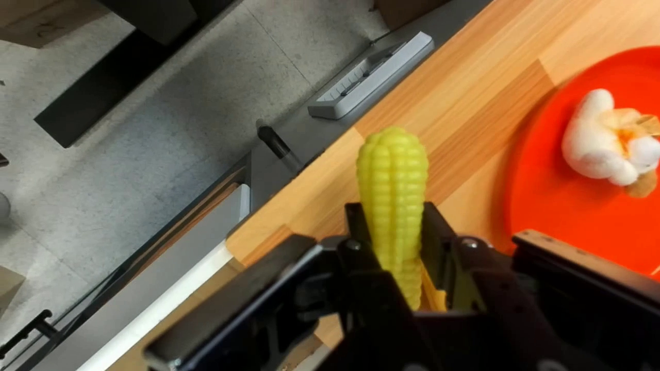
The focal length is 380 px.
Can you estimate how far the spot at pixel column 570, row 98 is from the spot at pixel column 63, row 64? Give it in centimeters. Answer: 76 centimeters
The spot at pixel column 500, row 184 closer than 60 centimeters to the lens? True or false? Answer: true
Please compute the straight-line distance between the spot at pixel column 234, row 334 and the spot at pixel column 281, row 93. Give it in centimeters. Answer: 69 centimeters
